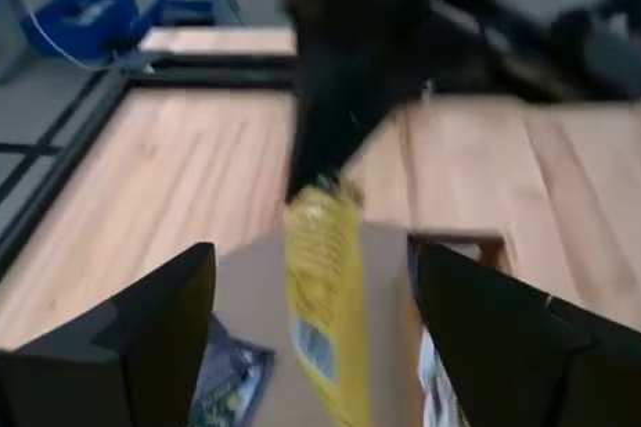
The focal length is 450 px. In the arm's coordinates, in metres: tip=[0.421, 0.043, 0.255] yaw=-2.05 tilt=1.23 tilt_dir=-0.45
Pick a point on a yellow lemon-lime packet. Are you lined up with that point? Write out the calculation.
Yellow lemon-lime packet: pixel (324, 264)
Going straight down, the gripper lands at: (321, 359)
Gap right in the picture ≈ 0.002 m
Gap up in the picture ≈ 0.019 m
Picture right, in the arm's axes = (cos(yaw), sin(yaw)) = (cos(-2.05), sin(-2.05)) = (-0.461, -0.887)
Picture up, in the arm's axes = (-sin(yaw), cos(yaw)) = (0.887, -0.461)
Move = gap right × picture right + gap up × picture up = 0.002 × (-0.461, -0.887) + 0.019 × (0.887, -0.461) = (0.016, -0.011) m
Target = tip + move = (0.421, 0.043) + (0.016, -0.011) = (0.437, 0.032) m
Distance to move = √(0.016² + (-0.011)²) = 0.019 m
Lined up (within 0.02 m)? 0.019 < 0.02, so yes
